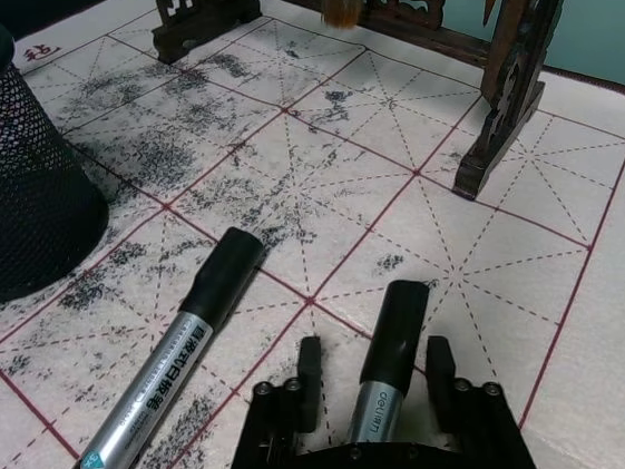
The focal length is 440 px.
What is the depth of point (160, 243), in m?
0.220
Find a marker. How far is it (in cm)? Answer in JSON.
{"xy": [113, 451], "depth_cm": 14.6}
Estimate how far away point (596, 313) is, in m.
0.192
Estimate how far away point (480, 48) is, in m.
0.228
